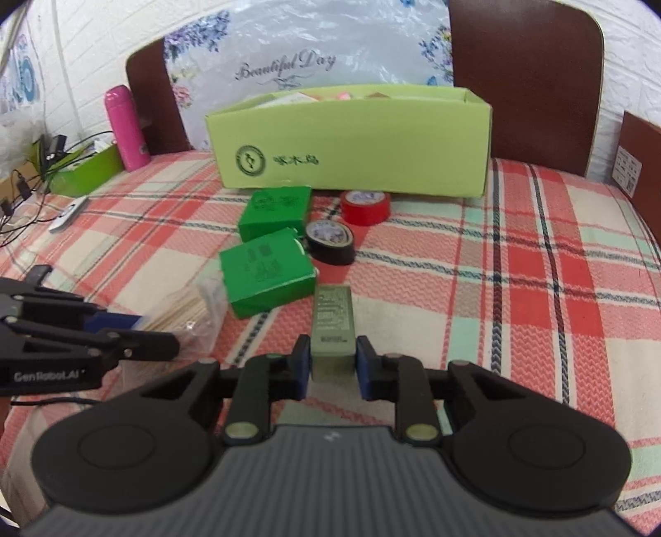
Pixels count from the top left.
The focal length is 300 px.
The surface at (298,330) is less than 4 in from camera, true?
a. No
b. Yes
a.
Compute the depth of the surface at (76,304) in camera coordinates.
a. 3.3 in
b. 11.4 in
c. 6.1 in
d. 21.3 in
c.
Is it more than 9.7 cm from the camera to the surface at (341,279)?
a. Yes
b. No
a.
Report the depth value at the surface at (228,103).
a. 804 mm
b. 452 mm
b.
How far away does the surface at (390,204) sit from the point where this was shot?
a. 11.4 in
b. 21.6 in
a.
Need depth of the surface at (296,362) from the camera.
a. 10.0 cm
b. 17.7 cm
a.
